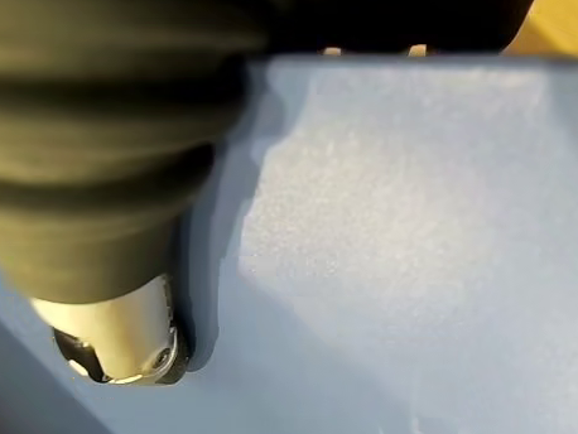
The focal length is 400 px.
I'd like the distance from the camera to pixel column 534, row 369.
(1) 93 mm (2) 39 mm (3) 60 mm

3

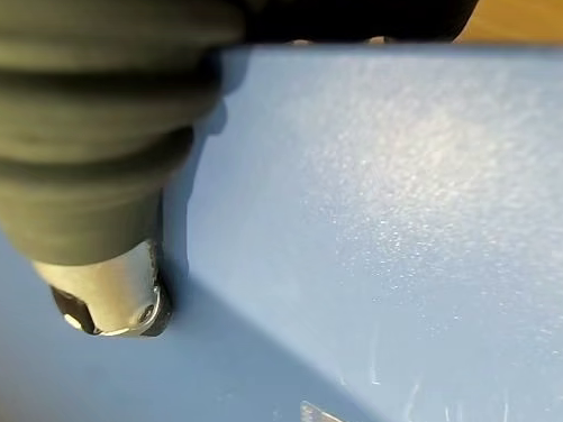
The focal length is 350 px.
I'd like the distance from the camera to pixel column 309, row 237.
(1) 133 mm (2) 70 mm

2

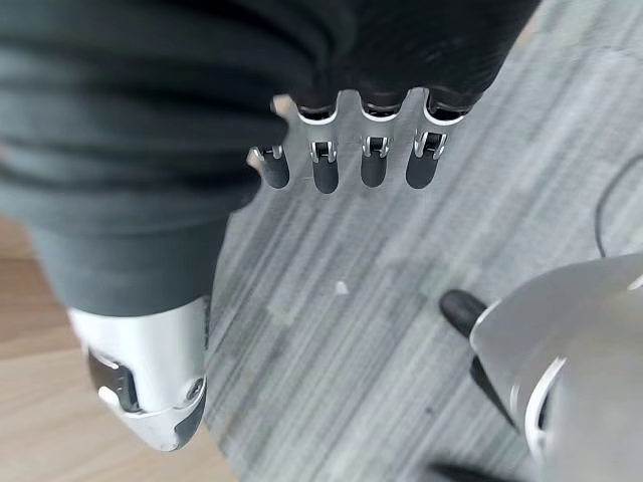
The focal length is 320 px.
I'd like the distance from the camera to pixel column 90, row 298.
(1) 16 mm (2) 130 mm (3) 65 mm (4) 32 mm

3

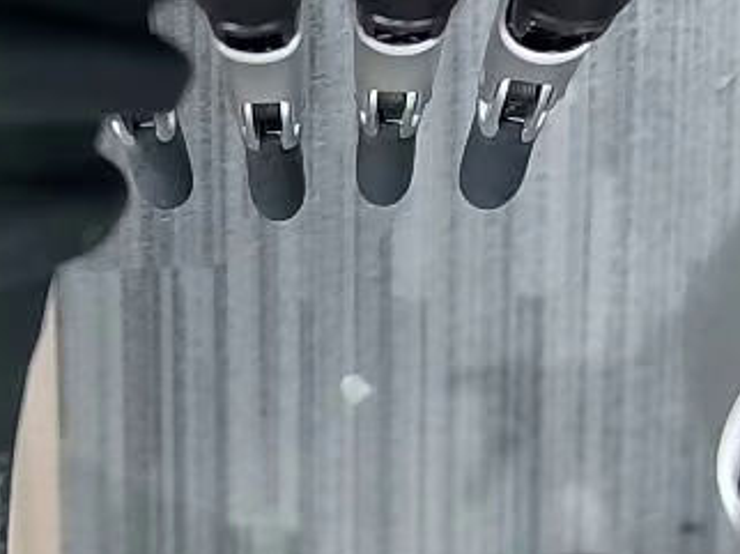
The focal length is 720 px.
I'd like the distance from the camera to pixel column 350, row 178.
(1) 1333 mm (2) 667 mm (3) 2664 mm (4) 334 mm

2

